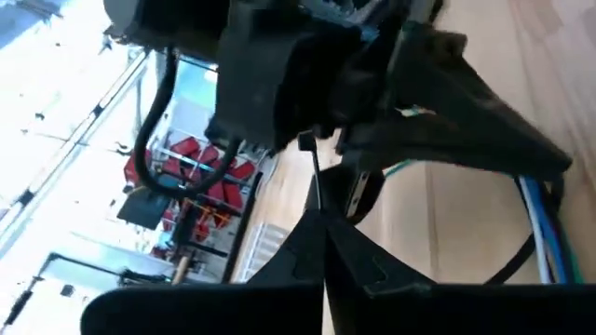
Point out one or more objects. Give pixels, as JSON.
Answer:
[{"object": "thin black strip", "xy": [316, 181]}]

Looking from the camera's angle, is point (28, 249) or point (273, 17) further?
point (28, 249)

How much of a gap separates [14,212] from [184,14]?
3.795 m

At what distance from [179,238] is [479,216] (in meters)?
3.342

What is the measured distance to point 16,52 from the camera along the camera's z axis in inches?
112.21

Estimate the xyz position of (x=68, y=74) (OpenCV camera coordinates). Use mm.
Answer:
(-2595, -1073, 3335)

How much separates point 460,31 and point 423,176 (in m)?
0.137

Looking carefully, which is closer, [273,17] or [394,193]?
[273,17]

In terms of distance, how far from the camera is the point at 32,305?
2679 millimetres

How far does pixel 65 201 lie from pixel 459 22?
3.816 m

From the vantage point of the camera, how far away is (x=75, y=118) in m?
3.300

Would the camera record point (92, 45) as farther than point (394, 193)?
Yes

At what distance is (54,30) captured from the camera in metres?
3.076

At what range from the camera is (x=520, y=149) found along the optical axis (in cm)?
12.4

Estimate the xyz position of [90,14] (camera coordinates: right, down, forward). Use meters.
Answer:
(-2.335, -1.743, 3.320)

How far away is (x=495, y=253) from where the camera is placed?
0.493ft

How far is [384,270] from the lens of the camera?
6.3 centimetres

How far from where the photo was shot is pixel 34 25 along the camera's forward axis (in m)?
2.884
